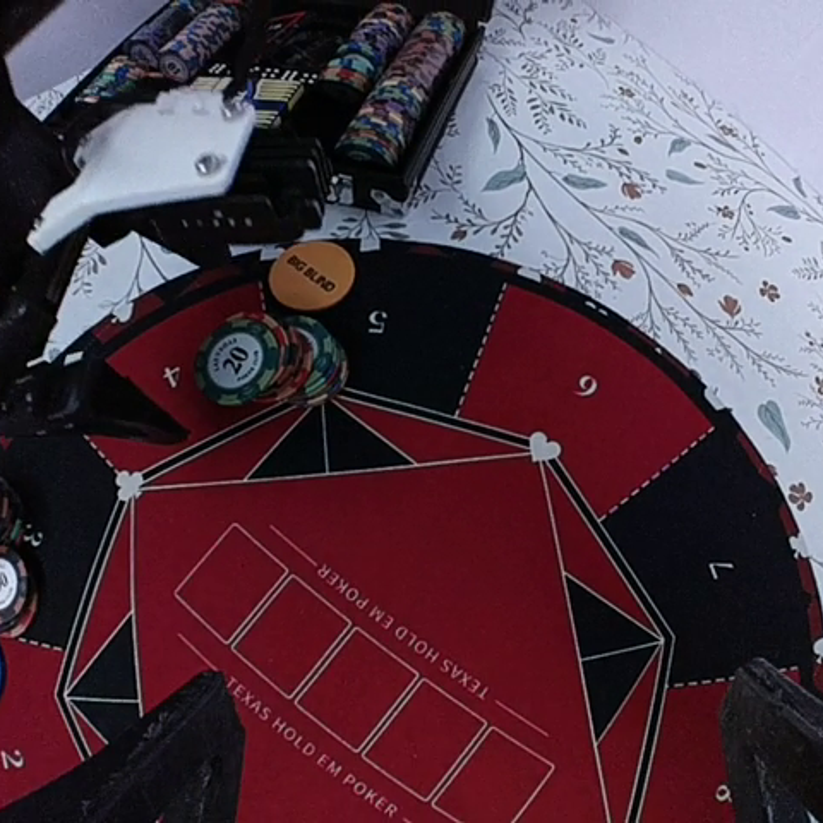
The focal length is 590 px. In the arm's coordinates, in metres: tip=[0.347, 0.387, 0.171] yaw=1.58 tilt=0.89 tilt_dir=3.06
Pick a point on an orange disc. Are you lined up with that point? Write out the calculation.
Orange disc: at (312, 275)
Going straight down, the gripper lands at: (441, 685)
Offset right in the image ≈ -0.073 m
Offset up in the image ≈ 0.209 m
Image right, in the arm's axes = (cos(yaw), sin(yaw)) = (cos(1.58), sin(1.58)) = (-0.009, 1.000)
Image up, in the arm's axes = (-sin(yaw), cos(yaw)) = (-1.000, -0.009)
Move = offset right · image right + offset up · image up = -0.073 · (-0.009, 1.000) + 0.209 · (-1.000, -0.009) = (-0.208, -0.075) m
Goal = tip + move = (0.347, 0.387) + (-0.208, -0.075) = (0.139, 0.312) m
Length of the move = √((-0.208)² + (-0.075)²) = 0.221 m
Lined up (within 0.02 m)? 0.221 ≥ 0.02, so no
